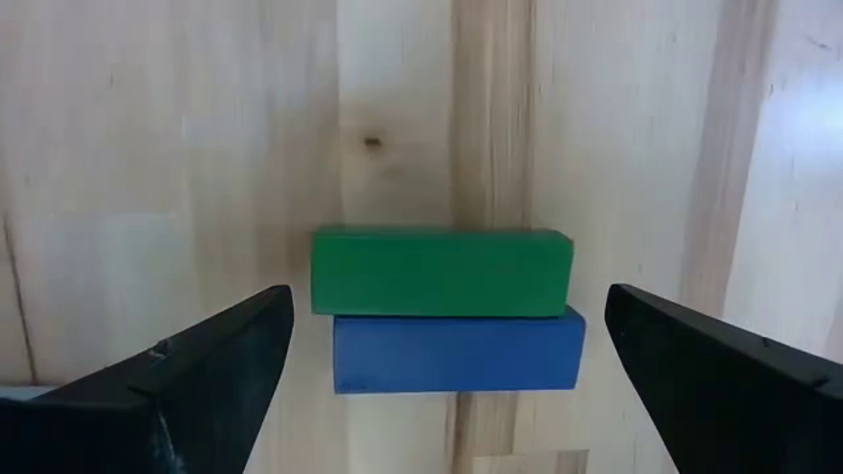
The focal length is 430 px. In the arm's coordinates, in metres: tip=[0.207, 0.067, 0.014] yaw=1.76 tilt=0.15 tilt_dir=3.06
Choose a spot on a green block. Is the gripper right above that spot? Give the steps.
Green block: pixel (441, 271)
Spot straight below the gripper: (454, 289)
Error right in the picture ≈ -0.004 m
Error up in the picture ≈ 0.006 m
Picture right, in the arm's axes = (cos(yaw), sin(yaw)) = (cos(1.76), sin(1.76)) = (-0.188, 0.982)
Picture up, in the arm's axes = (-sin(yaw), cos(yaw)) = (-0.982, -0.188)
Move = error right * picture right + error up * picture up = -0.004 * (-0.188, 0.982) + 0.006 * (-0.982, -0.188) = (-0.005, -0.005) m
Goal = tip + move = (0.207, 0.067) + (-0.005, -0.005) = (0.202, 0.062) m
Distance to move = sqrt((-0.005)^2 + (-0.005)^2) = 0.007 m
Lined up (within 0.02 m)? 0.007 < 0.02, so yes
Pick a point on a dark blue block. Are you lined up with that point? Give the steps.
Dark blue block: pixel (457, 352)
Spot straight below the gripper: (454, 289)
Error right in the picture ≈ 0.002 m
Error up in the picture ≈ -0.019 m
Picture right, in the arm's axes = (cos(yaw), sin(yaw)) = (cos(1.76), sin(1.76)) = (-0.188, 0.982)
Picture up, in the arm's axes = (-sin(yaw), cos(yaw)) = (-0.982, -0.188)
Move = error right * picture right + error up * picture up = 0.002 * (-0.188, 0.982) + (-0.019) * (-0.982, -0.188) = (0.018, 0.006) m
Goal = tip + move = (0.207, 0.067) + (0.018, 0.006) = (0.225, 0.073) m
Distance to move = sqrt(0.018^2 + 0.006^2) = 0.019 m
Lined up (within 0.02 m)? 0.019 < 0.02, so yes
